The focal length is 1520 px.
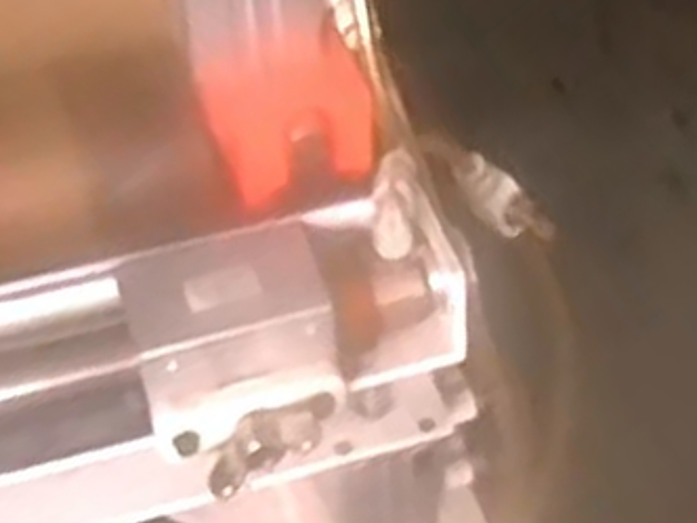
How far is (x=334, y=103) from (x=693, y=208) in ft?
4.805

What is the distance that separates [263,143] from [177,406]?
107 mm

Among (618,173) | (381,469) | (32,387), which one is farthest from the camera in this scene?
(618,173)

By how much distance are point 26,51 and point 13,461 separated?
48.8cm

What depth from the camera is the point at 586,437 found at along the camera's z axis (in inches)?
66.44

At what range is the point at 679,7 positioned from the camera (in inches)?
84.22

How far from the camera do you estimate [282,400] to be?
55.5 centimetres

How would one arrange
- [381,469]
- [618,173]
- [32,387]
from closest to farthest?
[32,387] < [381,469] < [618,173]

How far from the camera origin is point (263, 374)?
1.827ft

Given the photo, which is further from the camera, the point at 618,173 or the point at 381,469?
the point at 618,173

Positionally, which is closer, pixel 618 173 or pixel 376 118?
pixel 376 118

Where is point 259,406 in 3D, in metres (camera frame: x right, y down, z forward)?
(-0.032, 0.052, 0.553)

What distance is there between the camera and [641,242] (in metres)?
1.925

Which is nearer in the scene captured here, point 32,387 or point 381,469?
point 32,387

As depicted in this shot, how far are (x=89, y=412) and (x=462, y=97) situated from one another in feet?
4.523

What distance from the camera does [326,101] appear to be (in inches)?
23.19

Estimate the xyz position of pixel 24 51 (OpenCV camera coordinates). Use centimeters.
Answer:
(-21.3, -13.8, 100.5)

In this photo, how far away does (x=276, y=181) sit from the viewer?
59.0cm

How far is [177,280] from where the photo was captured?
0.558 metres

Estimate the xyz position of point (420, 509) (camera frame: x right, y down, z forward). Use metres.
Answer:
(0.031, 0.104, 0.647)

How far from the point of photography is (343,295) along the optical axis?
0.548m

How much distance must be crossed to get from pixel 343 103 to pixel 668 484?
1166mm
